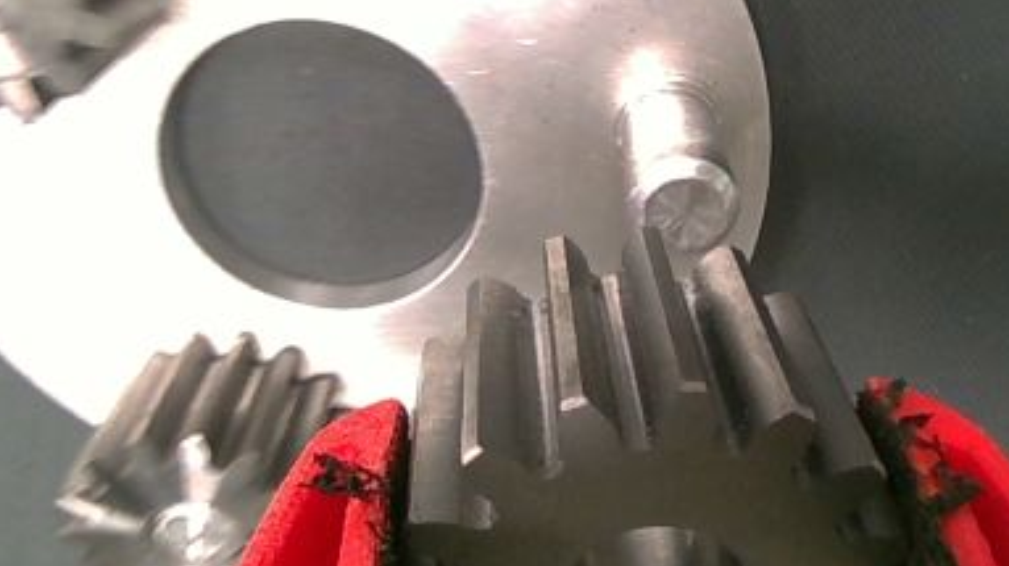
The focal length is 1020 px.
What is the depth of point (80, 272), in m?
0.167
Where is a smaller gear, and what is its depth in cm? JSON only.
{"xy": [172, 483], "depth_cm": 15.0}
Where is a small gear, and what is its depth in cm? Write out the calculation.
Location: (652, 519)
Opposite edges: (411, 490), (888, 504)
Size in pixels = sqrt((888 - 411)^2 + (504 - 490)^2) = 477 px
Real size: about 3.8 cm
Distance = focal length * real size / size in pixels = 1020 * 3.8 / 477 = 8.1 cm
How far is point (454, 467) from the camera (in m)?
0.083
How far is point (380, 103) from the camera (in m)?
0.158
